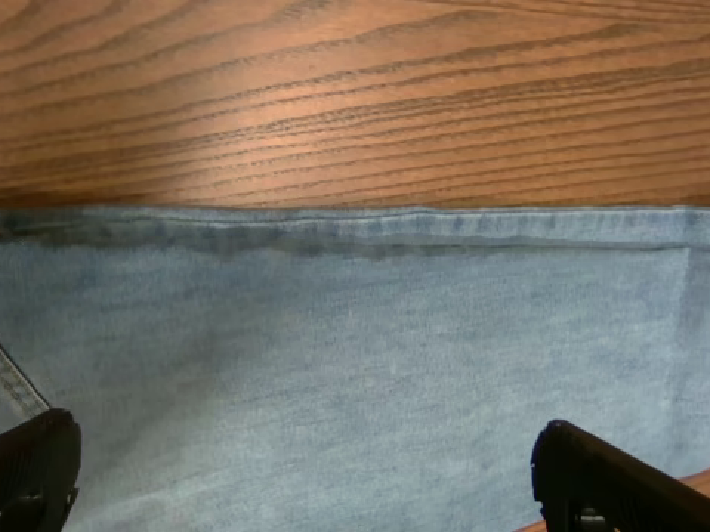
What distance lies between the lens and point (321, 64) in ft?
0.774

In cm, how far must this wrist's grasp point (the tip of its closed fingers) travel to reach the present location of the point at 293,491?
20.8

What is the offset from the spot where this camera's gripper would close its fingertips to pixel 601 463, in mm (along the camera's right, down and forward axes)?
(48, -3, -16)

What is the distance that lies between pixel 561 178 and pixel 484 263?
0.070 meters

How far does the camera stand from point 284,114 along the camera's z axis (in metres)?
0.235

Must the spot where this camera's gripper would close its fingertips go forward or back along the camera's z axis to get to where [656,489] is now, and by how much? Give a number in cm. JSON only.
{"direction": "back", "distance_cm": 2.6}

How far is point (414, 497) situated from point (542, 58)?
27.1 centimetres

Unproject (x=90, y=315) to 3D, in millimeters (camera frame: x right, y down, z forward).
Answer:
(-127, 24, 220)

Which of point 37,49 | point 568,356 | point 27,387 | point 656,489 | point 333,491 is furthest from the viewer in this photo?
point 568,356

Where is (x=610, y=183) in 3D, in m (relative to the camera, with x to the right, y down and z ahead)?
(0.156, -0.050, 0.309)

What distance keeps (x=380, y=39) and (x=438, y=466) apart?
9.89 inches

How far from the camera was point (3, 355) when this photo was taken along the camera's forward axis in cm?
21.1

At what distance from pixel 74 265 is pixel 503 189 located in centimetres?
23.2

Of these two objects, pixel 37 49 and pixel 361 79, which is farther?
pixel 361 79

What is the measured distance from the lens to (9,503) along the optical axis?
70 millimetres

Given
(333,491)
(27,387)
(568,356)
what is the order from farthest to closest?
1. (568,356)
2. (333,491)
3. (27,387)

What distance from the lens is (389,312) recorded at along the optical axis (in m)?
0.275

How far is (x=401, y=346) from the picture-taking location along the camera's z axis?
28.2 centimetres

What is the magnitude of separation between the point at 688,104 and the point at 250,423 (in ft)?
1.079

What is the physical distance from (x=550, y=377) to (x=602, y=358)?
41 millimetres

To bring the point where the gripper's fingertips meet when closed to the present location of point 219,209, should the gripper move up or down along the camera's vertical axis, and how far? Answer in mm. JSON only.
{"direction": "up", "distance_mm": 62}

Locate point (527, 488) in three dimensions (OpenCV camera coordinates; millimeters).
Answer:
(116, 151, 336)

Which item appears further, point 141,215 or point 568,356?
point 568,356

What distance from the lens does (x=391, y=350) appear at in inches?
11.04

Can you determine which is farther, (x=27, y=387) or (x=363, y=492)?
(x=363, y=492)

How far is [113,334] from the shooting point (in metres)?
0.226

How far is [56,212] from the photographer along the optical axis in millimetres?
206
